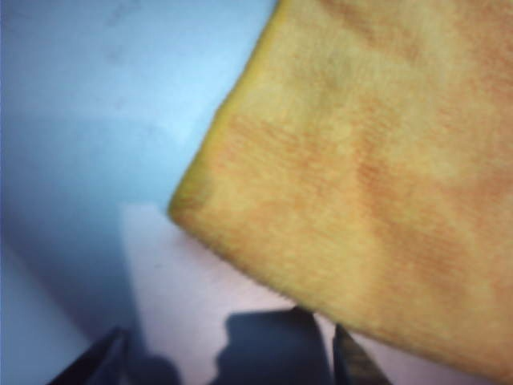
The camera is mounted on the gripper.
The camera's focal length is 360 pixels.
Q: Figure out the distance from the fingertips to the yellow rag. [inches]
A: 2.2 inches
